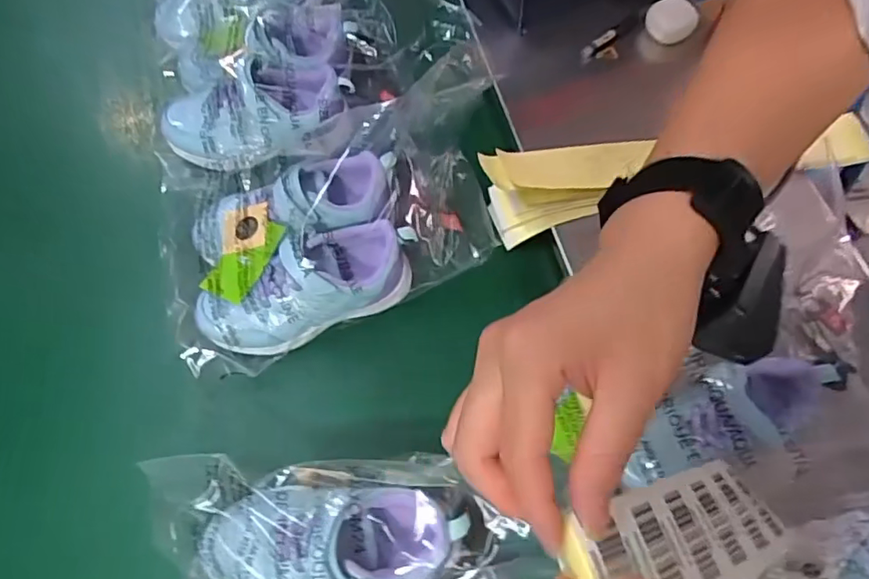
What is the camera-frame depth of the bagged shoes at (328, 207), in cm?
52.1
